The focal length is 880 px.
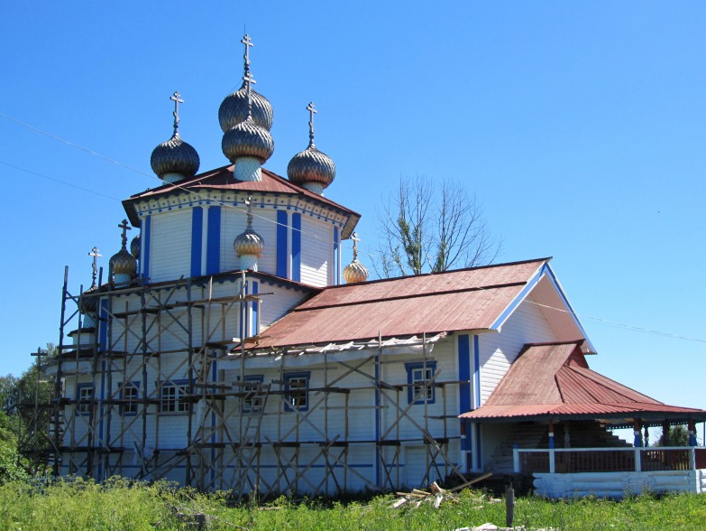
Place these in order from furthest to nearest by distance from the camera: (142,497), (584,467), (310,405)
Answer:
(310,405), (584,467), (142,497)

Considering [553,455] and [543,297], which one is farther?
[543,297]

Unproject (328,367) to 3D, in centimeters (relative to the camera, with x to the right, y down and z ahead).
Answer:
(-59, 247, 2144)

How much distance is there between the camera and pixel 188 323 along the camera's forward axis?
910 inches

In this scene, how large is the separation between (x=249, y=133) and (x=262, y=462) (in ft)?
32.3

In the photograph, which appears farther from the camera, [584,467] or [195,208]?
[195,208]

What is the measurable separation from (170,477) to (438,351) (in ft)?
27.8

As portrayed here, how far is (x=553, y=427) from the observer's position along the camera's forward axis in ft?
63.3

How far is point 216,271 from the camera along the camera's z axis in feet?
80.8

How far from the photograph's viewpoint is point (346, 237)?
97.3 feet

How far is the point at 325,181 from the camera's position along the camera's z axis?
2899 centimetres

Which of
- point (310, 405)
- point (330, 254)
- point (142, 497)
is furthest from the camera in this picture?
point (330, 254)

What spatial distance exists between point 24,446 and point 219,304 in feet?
26.0

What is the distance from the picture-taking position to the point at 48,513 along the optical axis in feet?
44.4

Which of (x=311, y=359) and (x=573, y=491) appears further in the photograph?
(x=311, y=359)

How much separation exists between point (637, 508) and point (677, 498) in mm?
2045

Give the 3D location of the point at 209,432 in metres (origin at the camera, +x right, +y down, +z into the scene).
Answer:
(-3.70, 4.29, 22.80)

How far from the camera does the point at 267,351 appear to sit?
2216 cm

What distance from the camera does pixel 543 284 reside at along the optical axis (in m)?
23.5

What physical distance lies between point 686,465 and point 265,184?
13.9 metres

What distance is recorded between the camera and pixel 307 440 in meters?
21.7

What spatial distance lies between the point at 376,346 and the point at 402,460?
2.72 meters

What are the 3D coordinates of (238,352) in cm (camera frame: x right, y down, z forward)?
(-294, 224, 2268)
